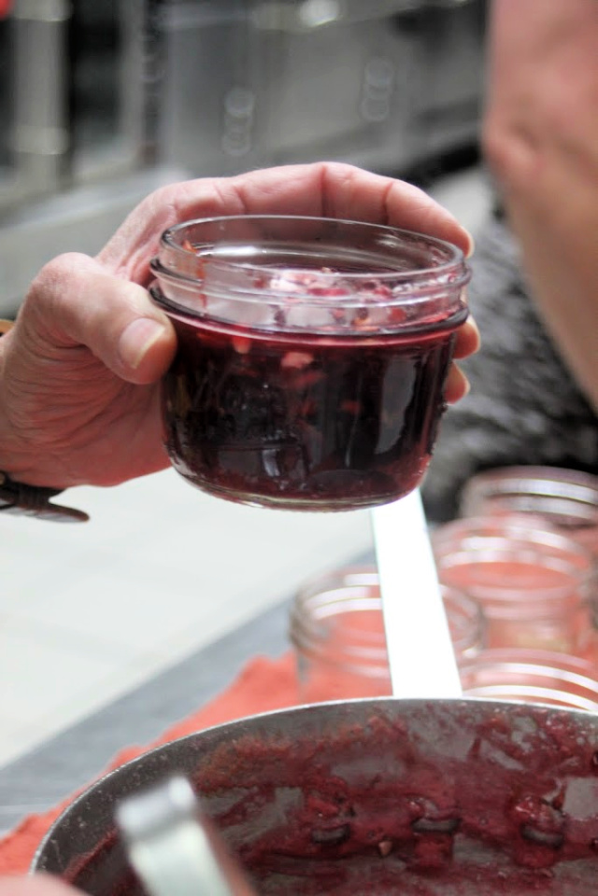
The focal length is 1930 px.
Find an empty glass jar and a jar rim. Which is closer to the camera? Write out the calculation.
Empty glass jar: at (361, 635), depth ≈ 77.9 cm
Jar rim: at (411, 276), depth ≈ 55.1 cm
Compare the depths: 55.1 < 77.9
Answer: jar rim
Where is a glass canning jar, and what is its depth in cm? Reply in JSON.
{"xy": [305, 356], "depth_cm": 54.2}
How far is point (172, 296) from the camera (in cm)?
56.9
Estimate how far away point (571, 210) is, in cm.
79.4
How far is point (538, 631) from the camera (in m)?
0.84
